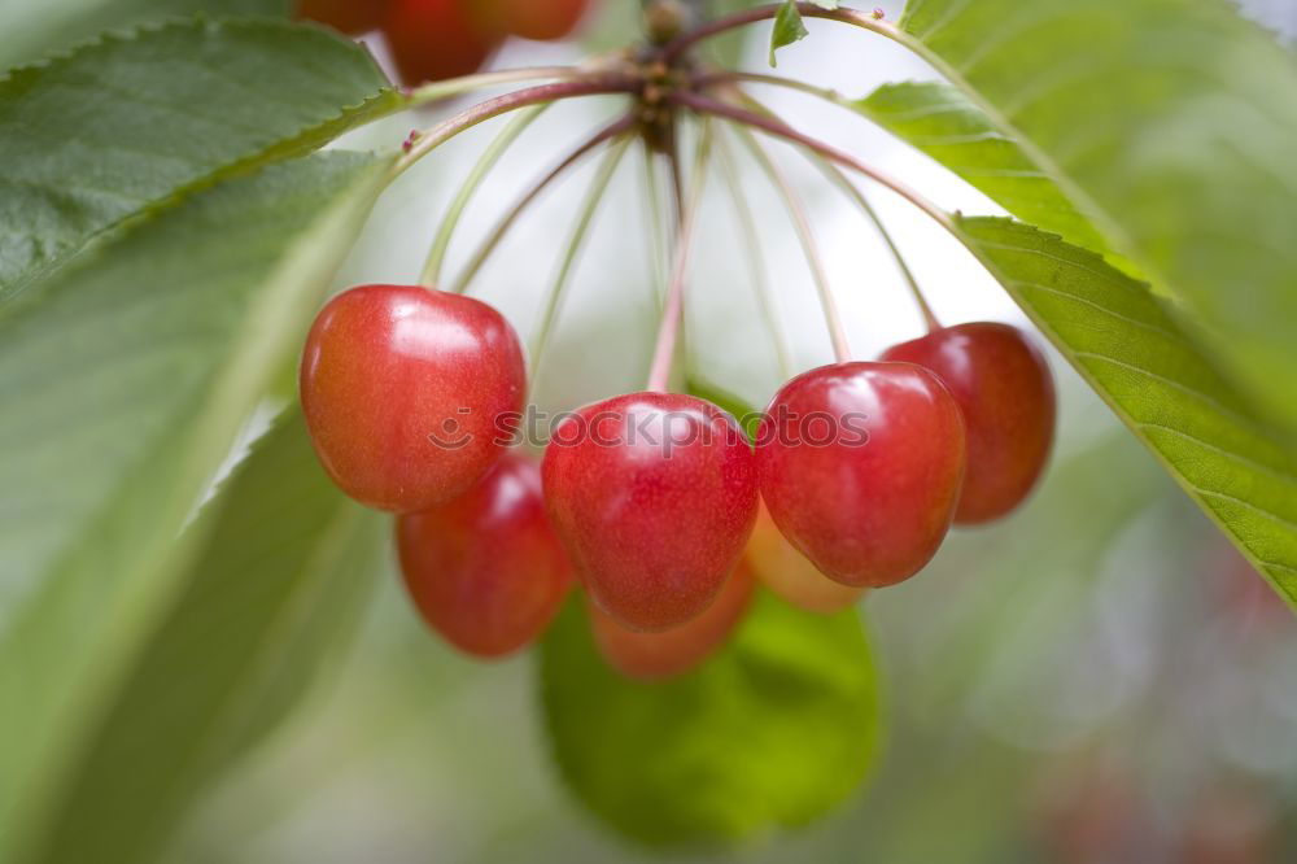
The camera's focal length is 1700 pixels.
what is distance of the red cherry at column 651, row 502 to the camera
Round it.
6in.
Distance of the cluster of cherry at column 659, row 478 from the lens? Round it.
6in.
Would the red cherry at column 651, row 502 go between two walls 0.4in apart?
No.
